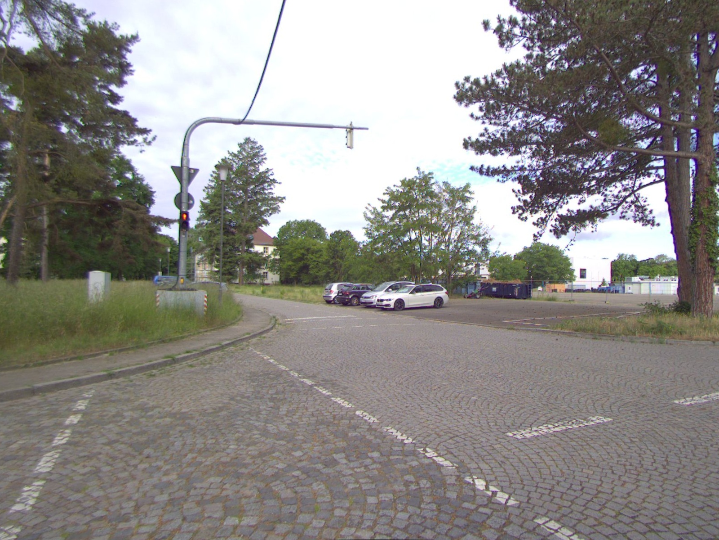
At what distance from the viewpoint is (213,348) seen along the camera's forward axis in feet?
33.4

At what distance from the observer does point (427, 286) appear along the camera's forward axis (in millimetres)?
26127

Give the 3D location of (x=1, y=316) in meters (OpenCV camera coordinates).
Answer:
(-6.31, 0.79, 8.16)

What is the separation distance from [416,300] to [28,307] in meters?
19.4

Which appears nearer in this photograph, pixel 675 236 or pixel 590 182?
pixel 675 236

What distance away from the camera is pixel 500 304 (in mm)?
24589

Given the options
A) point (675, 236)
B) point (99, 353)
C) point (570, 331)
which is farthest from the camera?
point (675, 236)

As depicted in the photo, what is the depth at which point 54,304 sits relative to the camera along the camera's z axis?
929 centimetres

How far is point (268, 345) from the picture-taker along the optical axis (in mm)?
10233

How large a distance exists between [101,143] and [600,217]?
19787 millimetres

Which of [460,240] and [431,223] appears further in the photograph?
[460,240]

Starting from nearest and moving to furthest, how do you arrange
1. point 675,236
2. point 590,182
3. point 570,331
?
point 570,331 < point 675,236 < point 590,182

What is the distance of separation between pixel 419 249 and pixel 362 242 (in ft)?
16.1

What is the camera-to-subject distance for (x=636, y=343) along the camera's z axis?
10742mm

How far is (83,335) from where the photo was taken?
9078mm

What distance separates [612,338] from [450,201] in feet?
87.3

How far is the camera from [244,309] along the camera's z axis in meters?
20.2

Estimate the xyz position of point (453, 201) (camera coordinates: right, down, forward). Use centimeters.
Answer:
(820, -569, 3794)

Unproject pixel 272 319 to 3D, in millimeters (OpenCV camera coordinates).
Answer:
(-3103, 1715, 16078)

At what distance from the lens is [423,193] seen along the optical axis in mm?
36160

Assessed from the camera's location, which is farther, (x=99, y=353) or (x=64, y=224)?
(x=64, y=224)

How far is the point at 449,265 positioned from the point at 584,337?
27.2m

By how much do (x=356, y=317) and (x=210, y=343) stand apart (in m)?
7.55
